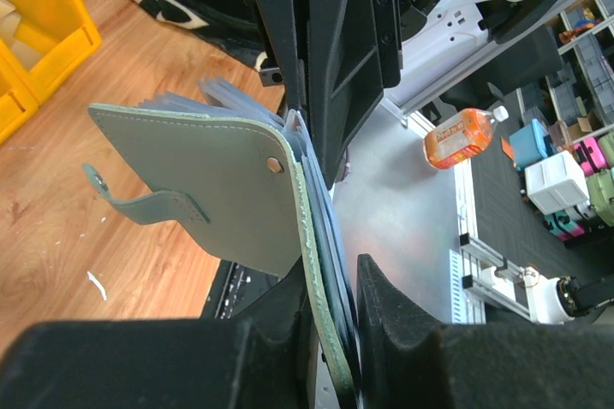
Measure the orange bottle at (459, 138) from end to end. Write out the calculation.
Actual size: about 20.7 cm
Opposite edges: (427, 160), (505, 108)
Size in the image = sqrt((505 - 427)^2 + (160 - 108)^2) = 94 px
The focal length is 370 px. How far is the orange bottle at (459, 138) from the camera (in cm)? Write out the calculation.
Distance from the camera = focal length * actual size / size in the image = 370 * 20.7 / 94 = 81.5 cm
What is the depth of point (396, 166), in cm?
82.2
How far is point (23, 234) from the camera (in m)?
0.348
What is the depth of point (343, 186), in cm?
67.8
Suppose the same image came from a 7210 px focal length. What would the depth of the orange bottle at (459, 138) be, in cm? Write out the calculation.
Distance from the camera = focal length * actual size / size in the image = 7210 * 20.7 / 94 = 1587.7 cm
